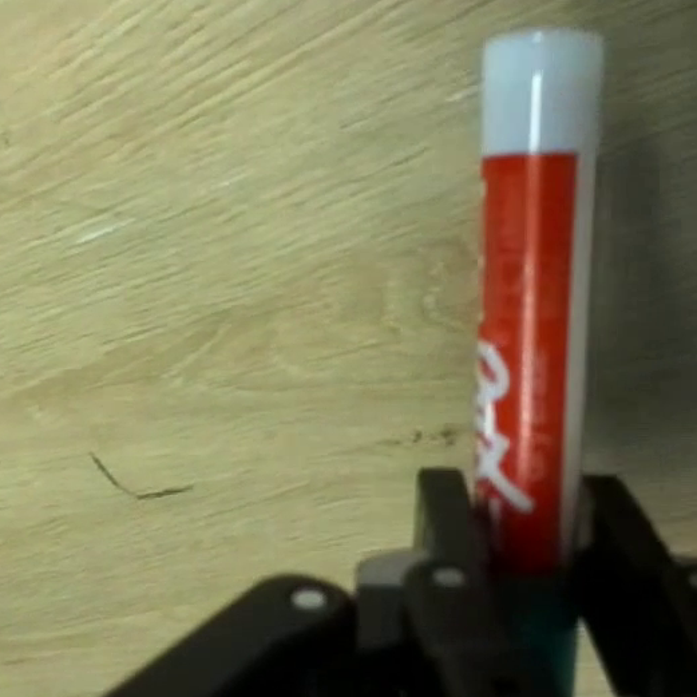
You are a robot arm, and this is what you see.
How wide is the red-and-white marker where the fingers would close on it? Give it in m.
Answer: 0.015
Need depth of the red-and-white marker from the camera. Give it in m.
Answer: 0.133
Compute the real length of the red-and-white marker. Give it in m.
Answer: 0.080
